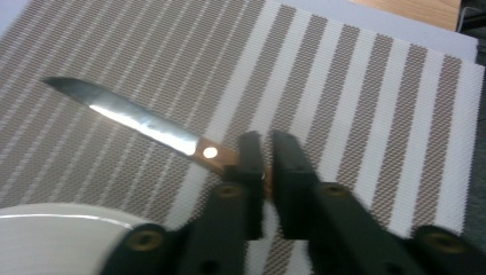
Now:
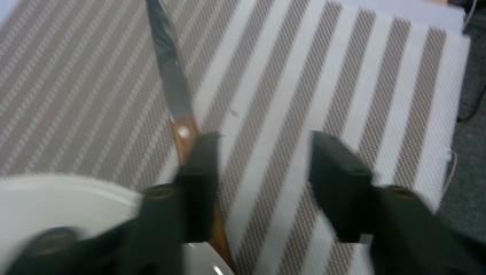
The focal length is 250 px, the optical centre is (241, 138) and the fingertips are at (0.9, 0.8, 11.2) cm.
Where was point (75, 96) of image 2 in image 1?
[75, 125]
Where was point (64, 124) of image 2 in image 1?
[66, 153]
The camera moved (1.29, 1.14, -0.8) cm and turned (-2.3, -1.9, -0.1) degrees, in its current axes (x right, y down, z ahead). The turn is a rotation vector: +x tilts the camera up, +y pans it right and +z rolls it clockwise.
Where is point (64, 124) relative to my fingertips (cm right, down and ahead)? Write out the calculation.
Same point in image 1: (66, 153)
Lens distortion: small
Corrected for the turn = (66, 153) rotated by (2.3, 1.9, 0.1) degrees = (78, 142)
Parallax in y = 142 - 124 = 18 px
Pixels from centre = 142 - 138 = 4 px
Depth = (focal length · move down - pixels from centre · move ahead) / parallax = (250 · 1.14 - 4 · (-0.8)) / 18 = (285 - (-3.2)) / 18 = 288.2 / 18 = 16.0 cm
Right of the camera ≈ -11.5 cm
Down from the camera ≈ -0.9 cm
From the fingertips = (right, down, depth) - fingertips = (-11.5, -0.9, 16.0) - (0.9, 0.8, 11.2) = (-12.4, -1.7, 4.8) cm
Between the fingers? no
